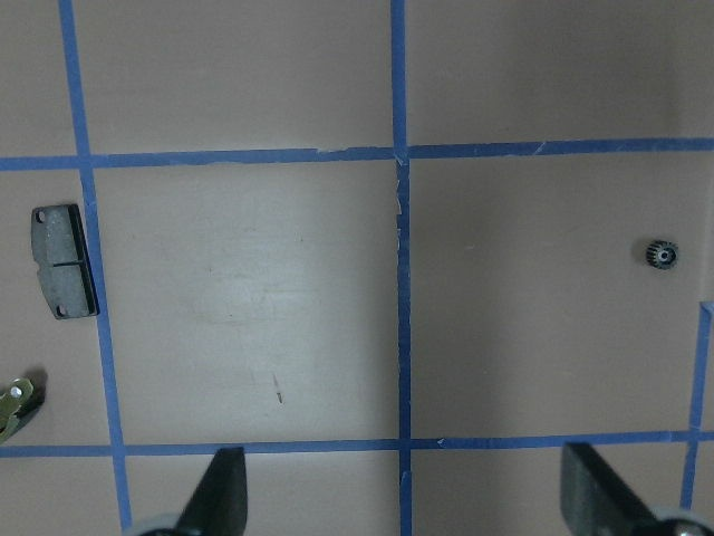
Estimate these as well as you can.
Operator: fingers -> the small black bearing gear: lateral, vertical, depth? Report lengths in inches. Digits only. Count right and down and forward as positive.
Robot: (8.7, -1.7, 9.8)
